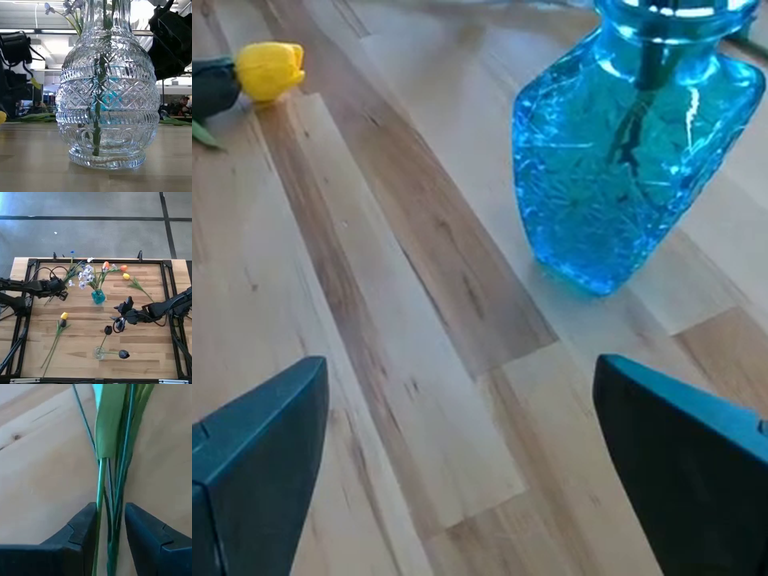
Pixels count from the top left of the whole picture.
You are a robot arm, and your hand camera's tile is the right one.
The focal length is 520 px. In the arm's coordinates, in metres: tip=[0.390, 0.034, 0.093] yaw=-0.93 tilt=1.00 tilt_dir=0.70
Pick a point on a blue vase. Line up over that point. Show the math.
Blue vase: pixel (634, 152)
Going straight down, the gripper lands at: (475, 504)
Error right in the picture ≈ 0.057 m
Error up in the picture ≈ 0.085 m
Picture right, in the arm's axes = (cos(yaw), sin(yaw)) = (cos(-0.93), sin(-0.93)) = (0.598, -0.802)
Picture up, in the arm's axes = (-sin(yaw), cos(yaw)) = (0.802, 0.598)
Move = error right · picture right + error up · picture up = 0.057 · (0.598, -0.802) + 0.085 · (0.802, 0.598) = (0.102, 0.005) m
Goal = tip + move = (0.390, 0.034) + (0.102, 0.005) = (0.492, 0.039) m
Distance to move = √(0.102² + 0.005²) = 0.102 m
Lined up already (within 0.02 m)? 0.102 ≥ 0.02, so no
